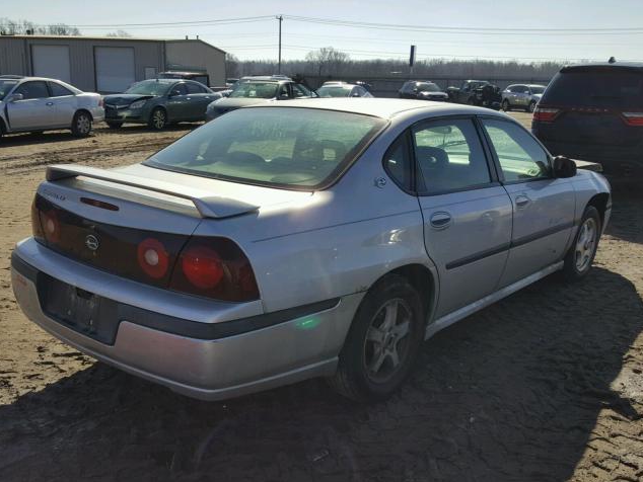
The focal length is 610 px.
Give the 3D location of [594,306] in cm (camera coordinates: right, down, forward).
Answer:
(216, 52, 482)

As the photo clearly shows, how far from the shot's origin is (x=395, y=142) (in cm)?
330

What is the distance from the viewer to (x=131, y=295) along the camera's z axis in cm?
258

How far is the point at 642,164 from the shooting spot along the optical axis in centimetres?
795

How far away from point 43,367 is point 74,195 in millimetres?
1190

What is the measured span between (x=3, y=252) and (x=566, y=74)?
296 inches

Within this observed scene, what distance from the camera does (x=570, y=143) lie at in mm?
8422

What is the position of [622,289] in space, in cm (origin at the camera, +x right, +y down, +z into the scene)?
(259, 42, 525)

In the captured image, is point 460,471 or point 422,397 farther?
point 422,397

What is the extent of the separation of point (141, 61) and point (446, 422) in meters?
40.6

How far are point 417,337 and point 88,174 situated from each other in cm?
195

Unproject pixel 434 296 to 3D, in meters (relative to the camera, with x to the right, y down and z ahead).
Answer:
(0.64, 0.31, 3.44)

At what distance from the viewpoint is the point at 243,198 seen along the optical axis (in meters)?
2.79

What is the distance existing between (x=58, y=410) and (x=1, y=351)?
2.83ft

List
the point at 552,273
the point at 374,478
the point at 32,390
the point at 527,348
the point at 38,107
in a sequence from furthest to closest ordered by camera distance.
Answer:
1. the point at 38,107
2. the point at 552,273
3. the point at 527,348
4. the point at 32,390
5. the point at 374,478

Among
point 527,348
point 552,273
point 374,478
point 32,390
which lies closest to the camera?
point 374,478

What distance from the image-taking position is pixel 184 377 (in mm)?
2500

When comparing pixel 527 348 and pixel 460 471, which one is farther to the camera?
pixel 527 348

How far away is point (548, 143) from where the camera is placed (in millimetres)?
8633

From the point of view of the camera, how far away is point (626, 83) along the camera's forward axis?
8127 mm

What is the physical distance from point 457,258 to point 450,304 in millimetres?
309

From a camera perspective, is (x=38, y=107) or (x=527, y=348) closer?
(x=527, y=348)

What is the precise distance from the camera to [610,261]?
6079 mm
